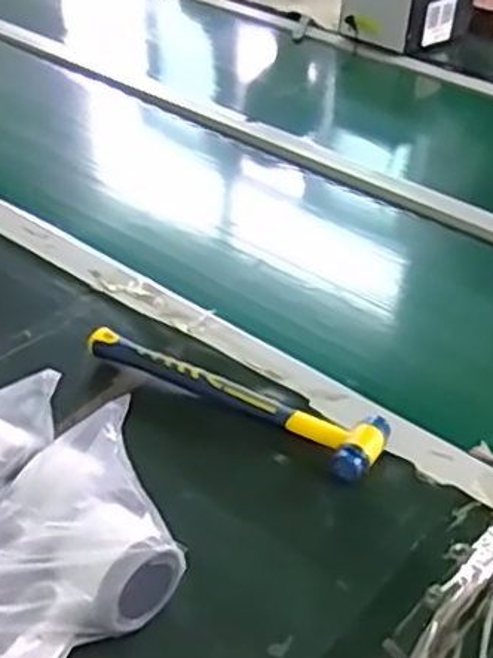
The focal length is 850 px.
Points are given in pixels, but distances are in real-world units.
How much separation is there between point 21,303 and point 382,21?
2.572 ft

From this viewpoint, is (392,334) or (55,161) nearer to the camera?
(392,334)

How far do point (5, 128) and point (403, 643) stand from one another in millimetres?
1787

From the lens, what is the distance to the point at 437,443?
0.617m

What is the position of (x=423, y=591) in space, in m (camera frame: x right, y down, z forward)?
(0.109, 0.162, 0.509)

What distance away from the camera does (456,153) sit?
5.846ft

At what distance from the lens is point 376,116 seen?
55.03 inches

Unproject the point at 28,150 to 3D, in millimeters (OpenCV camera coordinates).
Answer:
(-511, -416, 2088)

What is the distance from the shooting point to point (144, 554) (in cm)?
46.5

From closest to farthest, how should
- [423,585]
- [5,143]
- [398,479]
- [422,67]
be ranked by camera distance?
[423,585]
[398,479]
[422,67]
[5,143]

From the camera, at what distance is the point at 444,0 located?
1296 mm

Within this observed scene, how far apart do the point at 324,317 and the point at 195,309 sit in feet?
0.373

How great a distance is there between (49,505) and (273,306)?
34.1 cm

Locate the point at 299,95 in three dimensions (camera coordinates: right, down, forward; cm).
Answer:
(13.4, -58.2, 219.3)

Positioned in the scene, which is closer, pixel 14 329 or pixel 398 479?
pixel 398 479

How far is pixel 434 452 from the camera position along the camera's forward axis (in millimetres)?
608

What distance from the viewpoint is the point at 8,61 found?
1933 mm

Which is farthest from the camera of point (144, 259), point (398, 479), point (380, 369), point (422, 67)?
point (422, 67)

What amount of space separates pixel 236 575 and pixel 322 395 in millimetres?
179

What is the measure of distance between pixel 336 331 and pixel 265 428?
0.157 m

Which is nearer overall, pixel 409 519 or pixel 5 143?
pixel 409 519

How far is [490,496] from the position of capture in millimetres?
575

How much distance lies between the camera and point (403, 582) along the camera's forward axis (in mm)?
515
